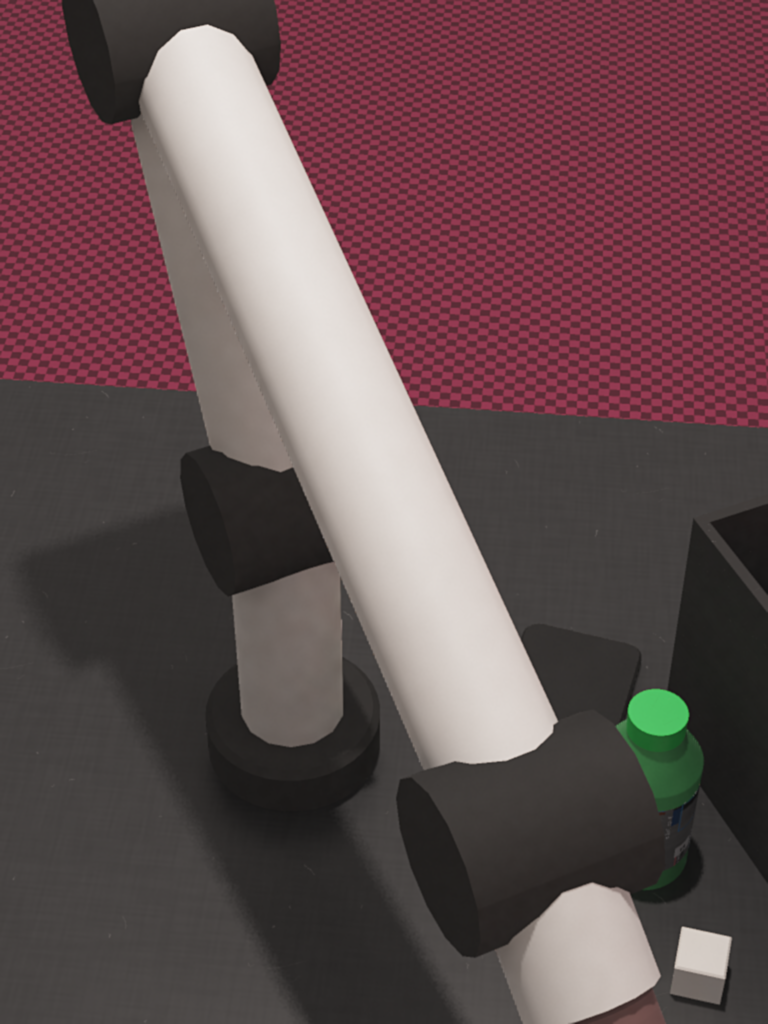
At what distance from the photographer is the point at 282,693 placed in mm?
1045

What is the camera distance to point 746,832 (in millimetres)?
1059

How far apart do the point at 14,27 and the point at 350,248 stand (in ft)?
2.762

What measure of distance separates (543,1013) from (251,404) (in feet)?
1.089

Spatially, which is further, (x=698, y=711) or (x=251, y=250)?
(x=698, y=711)

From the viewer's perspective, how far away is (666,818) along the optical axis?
39.64 inches

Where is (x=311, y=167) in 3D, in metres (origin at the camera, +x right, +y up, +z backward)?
(-0.111, 0.526, -3.007)

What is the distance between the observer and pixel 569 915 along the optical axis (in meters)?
0.746

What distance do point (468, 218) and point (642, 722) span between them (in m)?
2.003

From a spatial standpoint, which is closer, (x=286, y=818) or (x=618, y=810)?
(x=618, y=810)

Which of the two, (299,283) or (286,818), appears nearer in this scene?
(299,283)

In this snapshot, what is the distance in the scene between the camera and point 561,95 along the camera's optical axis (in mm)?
3151

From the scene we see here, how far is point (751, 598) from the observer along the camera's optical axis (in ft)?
3.196

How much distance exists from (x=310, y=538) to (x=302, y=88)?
2318mm

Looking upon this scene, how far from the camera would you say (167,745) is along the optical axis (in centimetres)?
112.1

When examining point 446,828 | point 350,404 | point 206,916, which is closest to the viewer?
point 446,828

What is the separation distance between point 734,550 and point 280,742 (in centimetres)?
26.6

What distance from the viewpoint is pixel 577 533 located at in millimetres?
1243

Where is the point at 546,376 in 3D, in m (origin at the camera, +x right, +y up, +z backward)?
(0.219, 0.183, -2.653)

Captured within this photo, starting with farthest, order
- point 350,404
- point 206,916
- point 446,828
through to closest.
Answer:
point 206,916
point 350,404
point 446,828

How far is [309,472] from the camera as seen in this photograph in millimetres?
818

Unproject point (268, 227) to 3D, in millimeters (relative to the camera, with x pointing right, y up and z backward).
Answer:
(-49, 122, -843)

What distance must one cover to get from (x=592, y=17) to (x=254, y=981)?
2.587 meters
